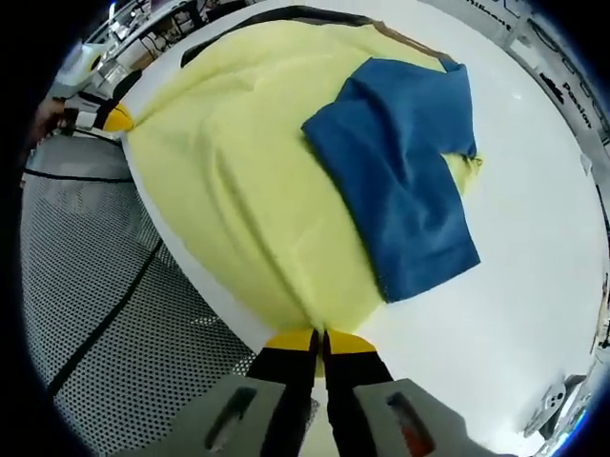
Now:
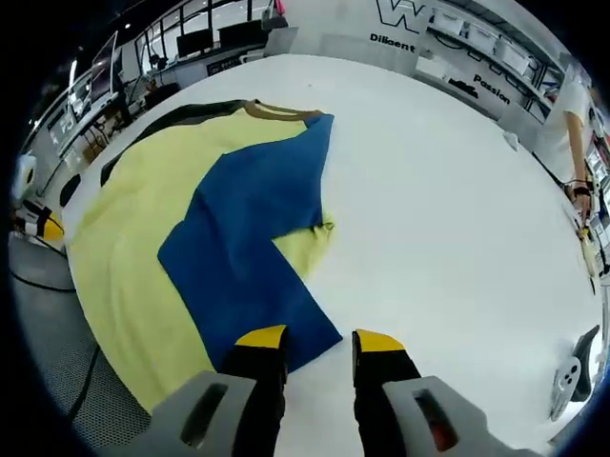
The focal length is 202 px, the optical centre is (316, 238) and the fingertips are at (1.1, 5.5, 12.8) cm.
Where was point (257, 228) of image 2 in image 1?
[426, 137]
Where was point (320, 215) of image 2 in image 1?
[474, 149]
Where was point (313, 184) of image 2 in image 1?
[467, 120]
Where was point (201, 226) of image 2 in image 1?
[362, 113]
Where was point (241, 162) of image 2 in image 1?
[397, 71]
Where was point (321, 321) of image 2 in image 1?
[469, 241]
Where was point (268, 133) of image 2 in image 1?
[409, 56]
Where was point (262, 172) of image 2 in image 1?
[423, 89]
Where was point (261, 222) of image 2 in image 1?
[428, 133]
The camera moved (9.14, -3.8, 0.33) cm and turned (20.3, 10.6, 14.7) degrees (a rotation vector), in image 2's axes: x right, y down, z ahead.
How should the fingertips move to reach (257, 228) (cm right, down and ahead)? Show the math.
In image 1: (426, 137)
Lens distortion: too large to triangulate
Estimated depth ≈ 16.2 cm
Right of the camera ≈ -4.9 cm
Down from the camera ≈ -0.8 cm
Offset = (right, down, depth) - fingertips = (-4.9, -0.8, 16.2) - (1.1, 5.5, 12.8) = (-6.0, -6.3, 3.4) cm
Between the fingers? no
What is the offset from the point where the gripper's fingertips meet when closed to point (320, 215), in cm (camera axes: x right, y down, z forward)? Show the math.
In image 1: (474, 149)
Lens distortion: too large to triangulate
Estimated depth ≈ 17.2 cm
Right of the camera = (x - centre x) × depth / focal length = (320 - 316) × 17.2 / 202 = 0.3 cm
Down from the camera = (y - centre y) × depth / focal length = (215 - 238) × 17.2 / 202 = -2.0 cm
Offset = (right, down, depth) - fingertips = (0.3, -2.0, 17.2) - (1.1, 5.5, 12.8) = (-0.8, -7.5, 4.4) cm
Between the fingers? no
